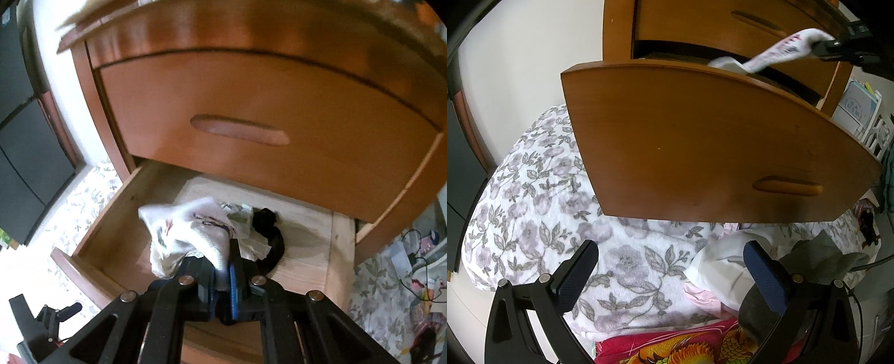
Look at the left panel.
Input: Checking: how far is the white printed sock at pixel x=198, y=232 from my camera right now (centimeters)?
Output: 11.0 centimeters
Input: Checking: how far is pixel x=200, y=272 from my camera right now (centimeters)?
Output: 8.0 centimeters
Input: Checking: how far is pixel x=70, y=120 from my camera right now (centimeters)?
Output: 99.5 centimeters
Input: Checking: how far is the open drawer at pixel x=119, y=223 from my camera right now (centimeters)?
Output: 27.2 centimeters
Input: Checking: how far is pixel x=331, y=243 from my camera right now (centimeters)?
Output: 26.8 centimeters
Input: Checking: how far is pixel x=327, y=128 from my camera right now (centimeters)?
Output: 13.8 centimeters
